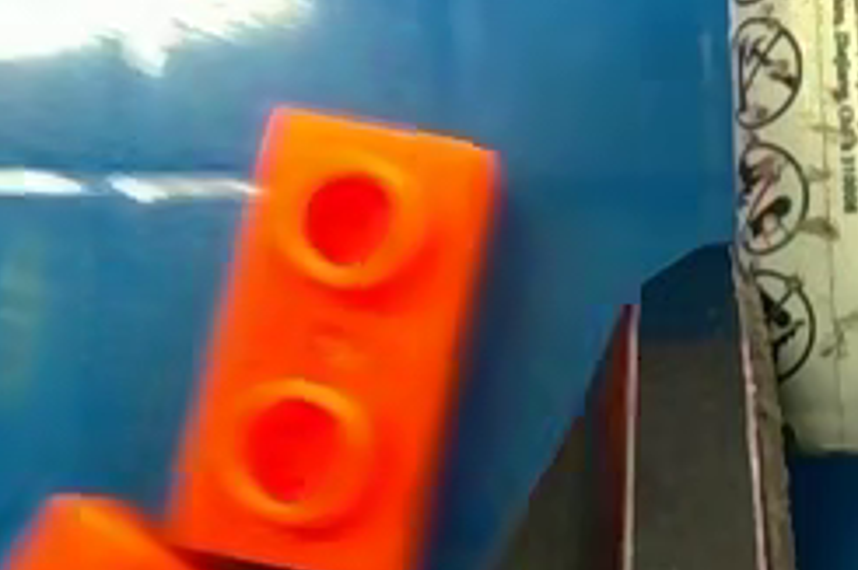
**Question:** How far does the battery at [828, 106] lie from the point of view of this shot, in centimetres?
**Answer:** 9.4 cm

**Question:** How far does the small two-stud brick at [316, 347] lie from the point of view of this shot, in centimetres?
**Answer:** 9.4 cm

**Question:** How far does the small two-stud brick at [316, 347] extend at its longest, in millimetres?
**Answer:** 31 mm

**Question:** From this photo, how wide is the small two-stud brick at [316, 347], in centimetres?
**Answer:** 1.7 cm

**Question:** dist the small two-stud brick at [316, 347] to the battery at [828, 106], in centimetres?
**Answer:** 3.9 cm

